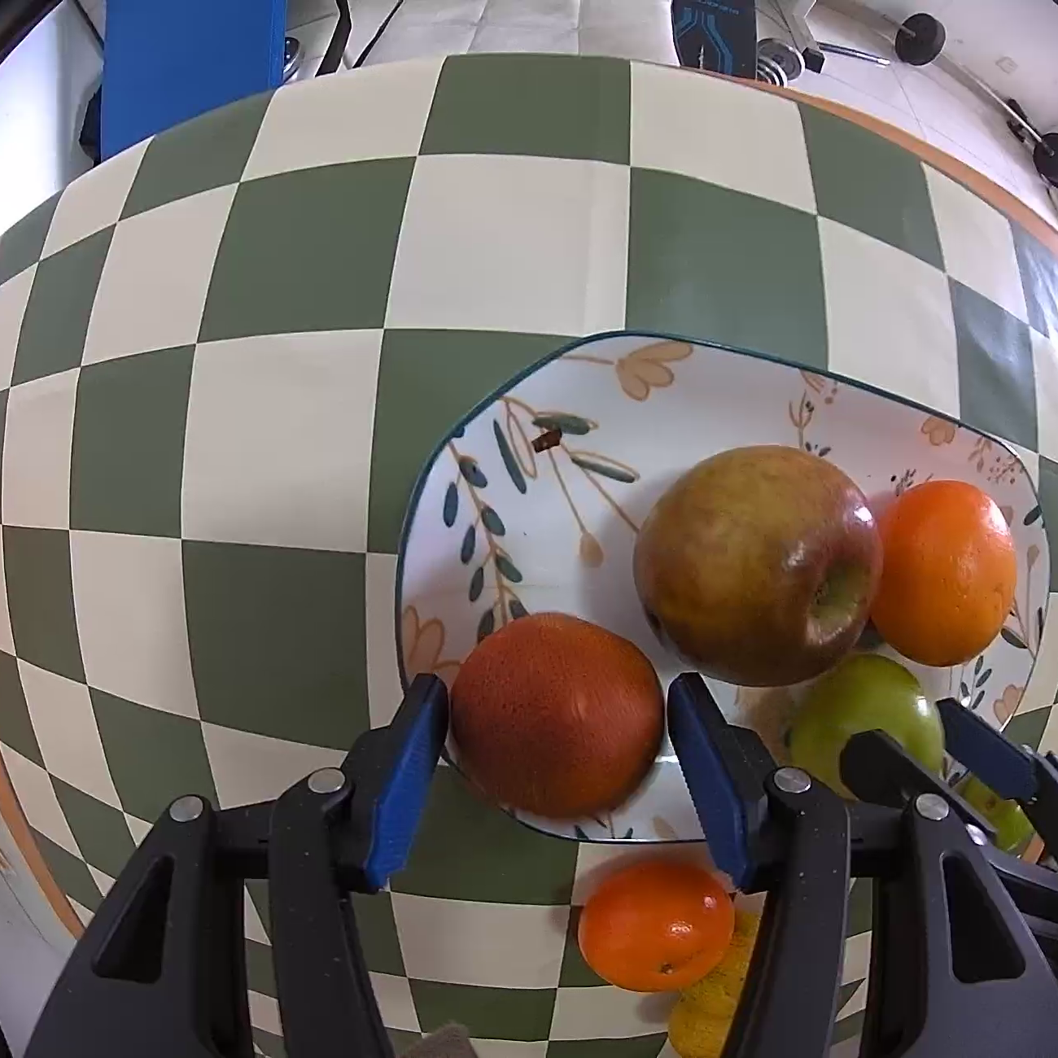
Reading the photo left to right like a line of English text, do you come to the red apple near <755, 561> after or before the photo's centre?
after
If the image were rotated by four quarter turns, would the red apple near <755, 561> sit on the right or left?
right
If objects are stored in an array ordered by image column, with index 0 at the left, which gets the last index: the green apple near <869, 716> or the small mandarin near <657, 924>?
the green apple
